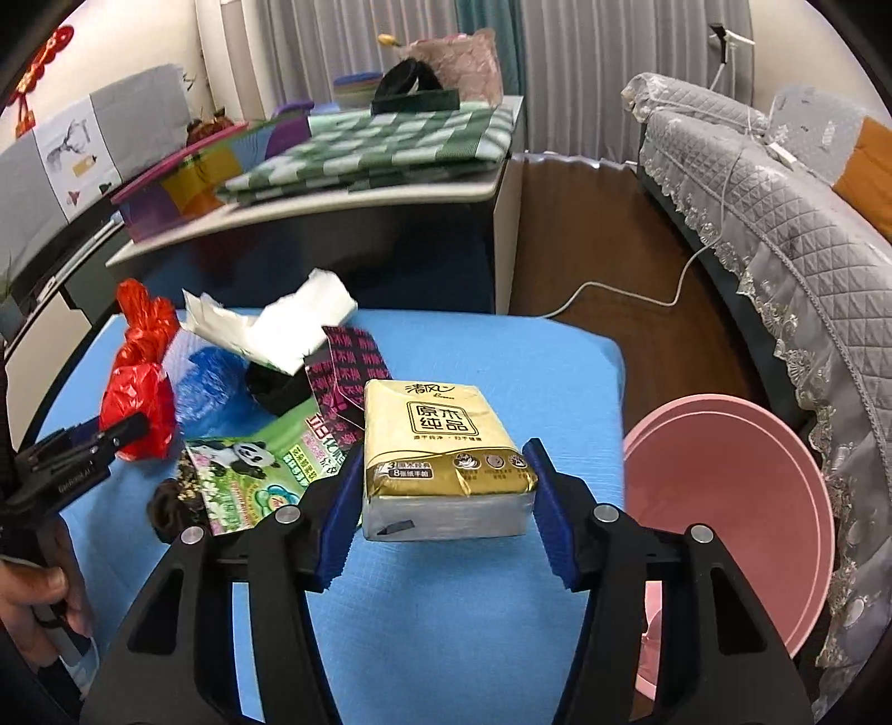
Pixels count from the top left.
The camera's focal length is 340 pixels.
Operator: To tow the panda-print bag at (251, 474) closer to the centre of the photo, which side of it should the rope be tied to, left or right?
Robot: right
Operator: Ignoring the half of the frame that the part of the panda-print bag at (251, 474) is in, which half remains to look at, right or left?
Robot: right
